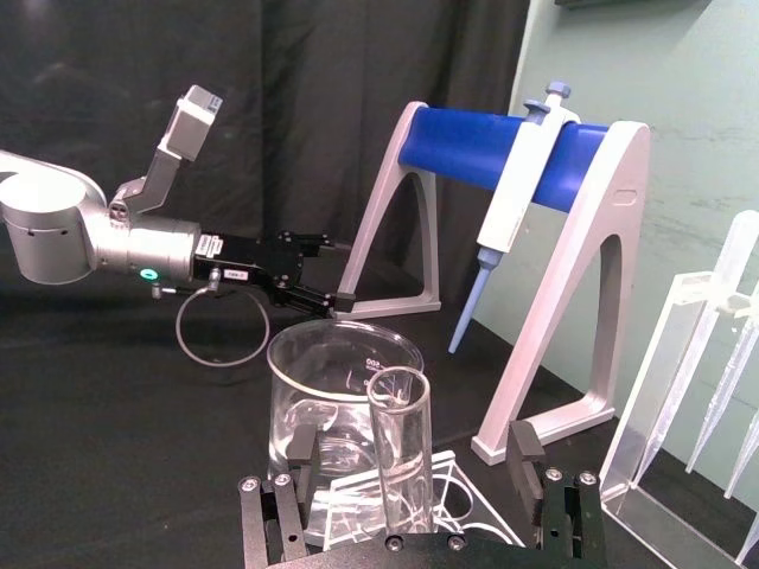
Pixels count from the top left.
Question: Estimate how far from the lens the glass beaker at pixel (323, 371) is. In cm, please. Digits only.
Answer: 32.9

